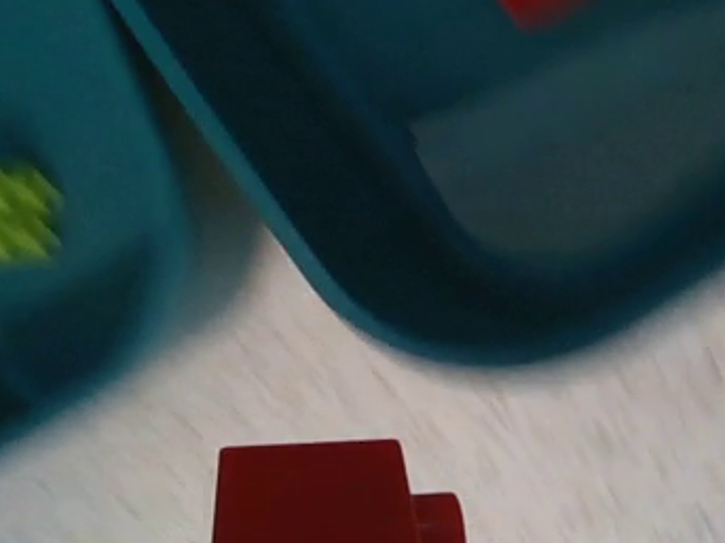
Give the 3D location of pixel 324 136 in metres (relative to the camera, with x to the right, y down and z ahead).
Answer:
(-0.011, -0.038, 0.233)

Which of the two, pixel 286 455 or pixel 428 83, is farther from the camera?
pixel 428 83

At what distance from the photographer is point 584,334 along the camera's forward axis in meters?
0.159

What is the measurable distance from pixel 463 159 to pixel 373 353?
0.065 metres

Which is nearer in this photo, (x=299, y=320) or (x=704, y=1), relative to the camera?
(x=704, y=1)

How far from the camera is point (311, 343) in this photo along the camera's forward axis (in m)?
0.261

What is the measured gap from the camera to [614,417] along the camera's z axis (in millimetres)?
224

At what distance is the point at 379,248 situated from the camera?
216 mm

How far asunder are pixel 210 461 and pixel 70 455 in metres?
0.065

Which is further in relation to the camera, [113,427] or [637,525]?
[113,427]

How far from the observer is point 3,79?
0.997 feet

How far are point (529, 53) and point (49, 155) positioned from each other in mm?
175

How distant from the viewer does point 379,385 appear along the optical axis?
0.828 ft

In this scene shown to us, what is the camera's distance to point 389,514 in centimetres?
8.0

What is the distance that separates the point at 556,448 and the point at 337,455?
0.517ft

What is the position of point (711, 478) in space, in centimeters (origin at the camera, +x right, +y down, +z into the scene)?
(9.0, 5.4, 21.5)

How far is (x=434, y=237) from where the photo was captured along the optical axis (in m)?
0.235

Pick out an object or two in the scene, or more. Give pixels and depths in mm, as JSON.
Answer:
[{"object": "counter", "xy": [717, 470], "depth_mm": 214}, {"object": "teal tub", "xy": [296, 132], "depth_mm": 221}]
